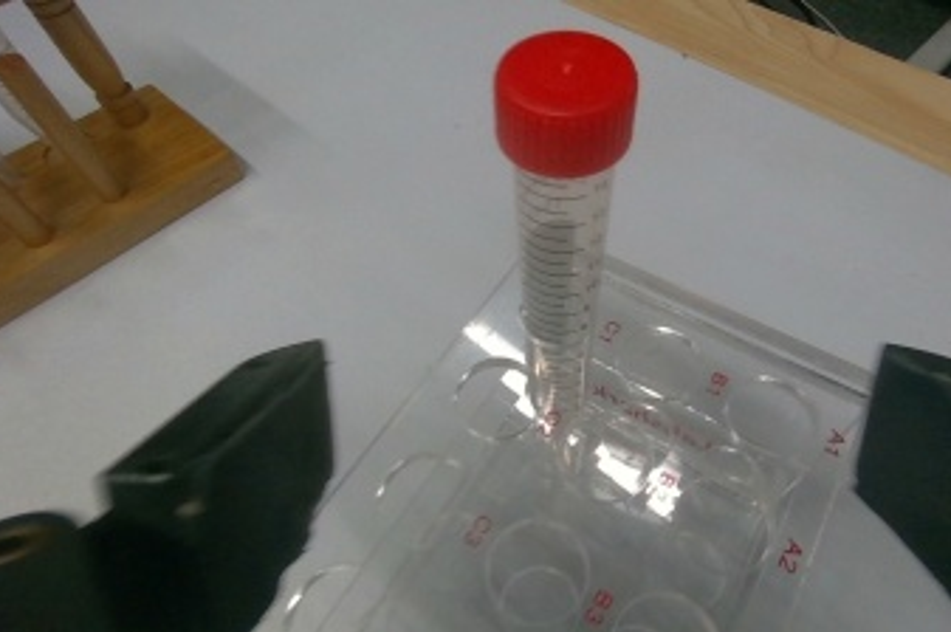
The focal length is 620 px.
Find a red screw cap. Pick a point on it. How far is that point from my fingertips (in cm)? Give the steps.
Where the fingertips would meet: pixel (580, 374), depth ≈ 11.2 cm
Red screw cap: pixel (565, 71), depth ≈ 8.5 cm
Forward = object depth - fingertip depth = 8.5 - 11.2 = -2.7 cm
Right of the fingertips ≈ -0.4 cm
Down from the fingertips ≈ -4.4 cm
Distance = √(forward² + right² + down²) = √((-2.7)² + (-0.4)² + (-4.4)²) = 5.2 cm
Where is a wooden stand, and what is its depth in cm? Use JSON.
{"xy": [170, 162], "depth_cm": 24.3}
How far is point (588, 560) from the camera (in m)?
0.107
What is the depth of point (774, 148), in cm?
26.1
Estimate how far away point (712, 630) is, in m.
0.099
